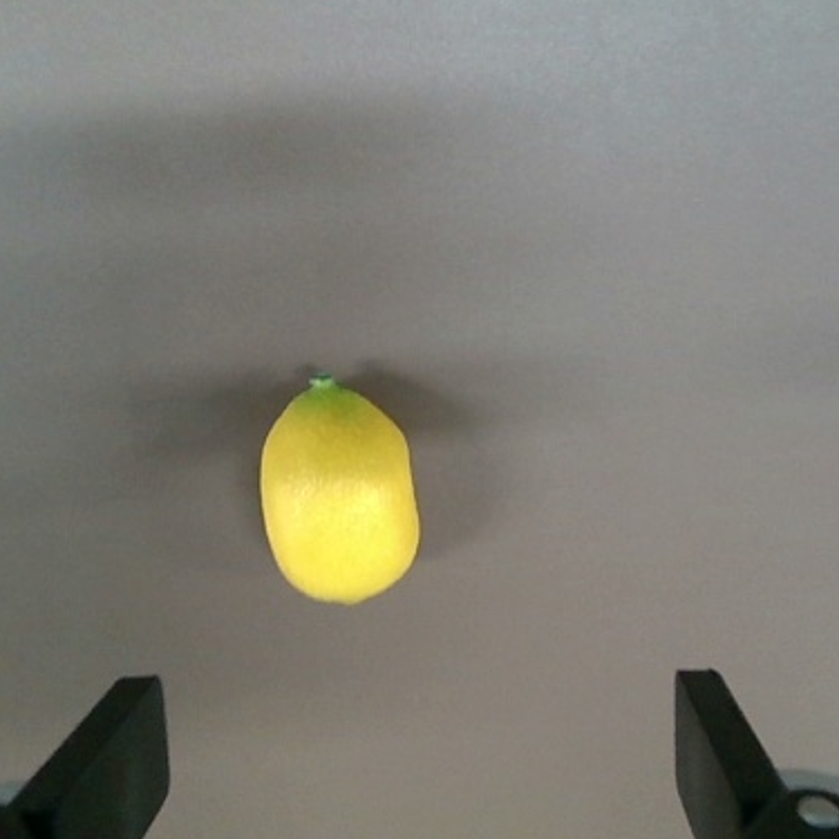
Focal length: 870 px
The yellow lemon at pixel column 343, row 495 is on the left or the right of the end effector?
Confirmed: left.

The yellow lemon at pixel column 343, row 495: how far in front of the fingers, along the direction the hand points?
The yellow lemon at pixel column 343, row 495 is 5.9 inches ahead.

